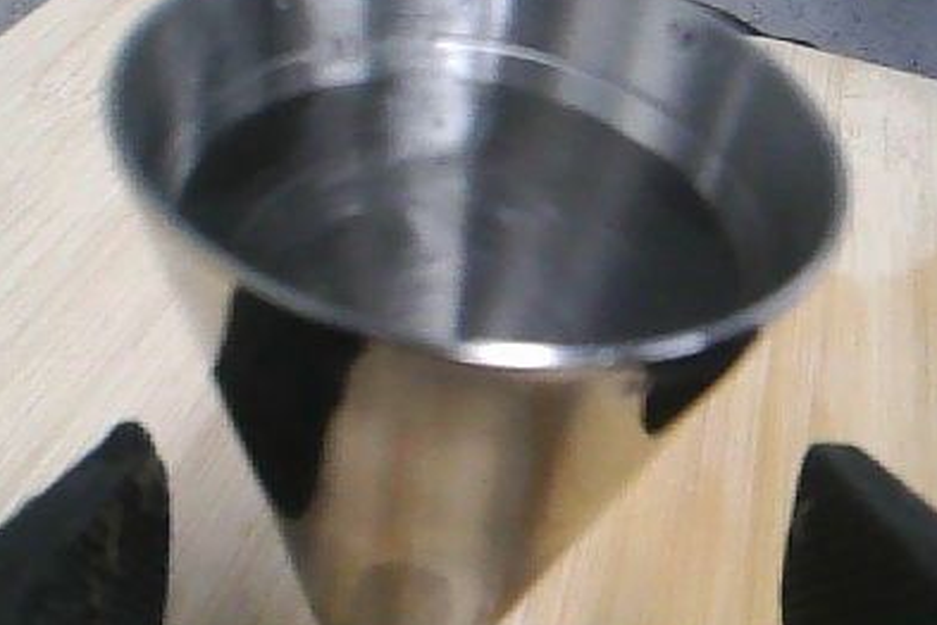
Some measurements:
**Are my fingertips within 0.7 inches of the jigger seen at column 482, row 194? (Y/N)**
N

